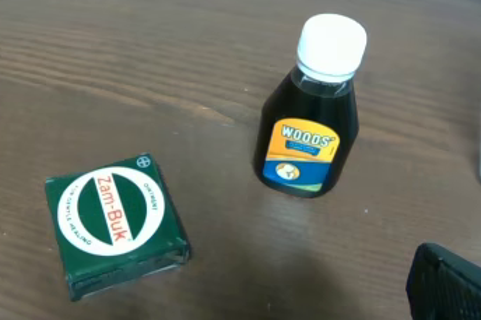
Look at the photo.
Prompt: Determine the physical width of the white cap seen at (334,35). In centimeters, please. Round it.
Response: The real width of the white cap seen at (334,35) is roughly 3 cm.

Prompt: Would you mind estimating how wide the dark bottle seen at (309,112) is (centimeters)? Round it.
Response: The estimated width of the dark bottle seen at (309,112) is 5 cm.

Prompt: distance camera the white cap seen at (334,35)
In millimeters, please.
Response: The distance between the lens and the white cap seen at (334,35) is 214 mm.

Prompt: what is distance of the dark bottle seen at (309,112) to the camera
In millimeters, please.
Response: The range from the camera to the dark bottle seen at (309,112) is 236 mm.

